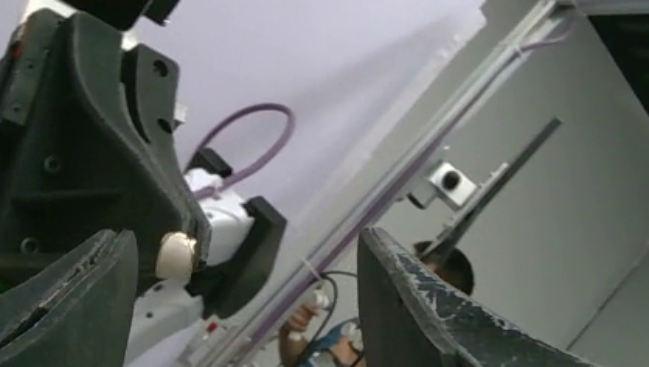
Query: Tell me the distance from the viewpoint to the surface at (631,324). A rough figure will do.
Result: Approx. 330 centimeters.
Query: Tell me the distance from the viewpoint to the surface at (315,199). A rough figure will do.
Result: Approx. 95 centimeters.
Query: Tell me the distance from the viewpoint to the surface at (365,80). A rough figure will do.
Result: Approx. 94 centimeters.
